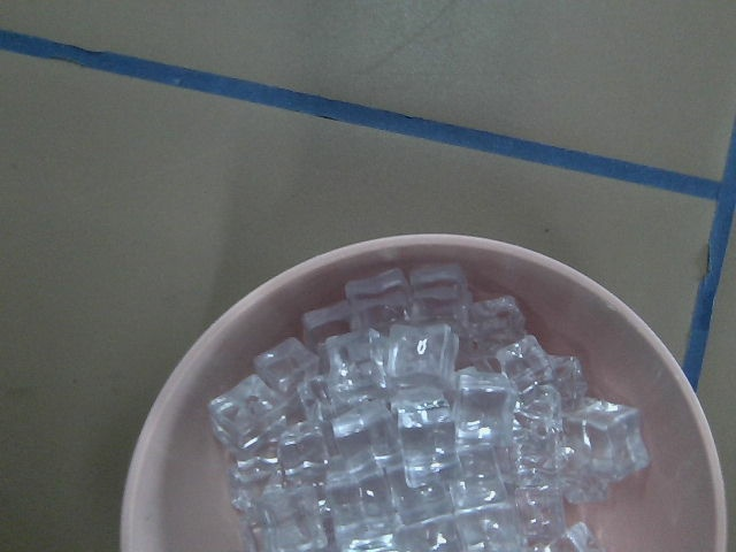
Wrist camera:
the surface at column 480, row 397 distance to camera (meters): 0.21
the surface at column 445, row 462 z distance from camera (meters): 0.22
line length the surface at column 480, row 397 to the surface at column 223, row 460 (meters): 0.11
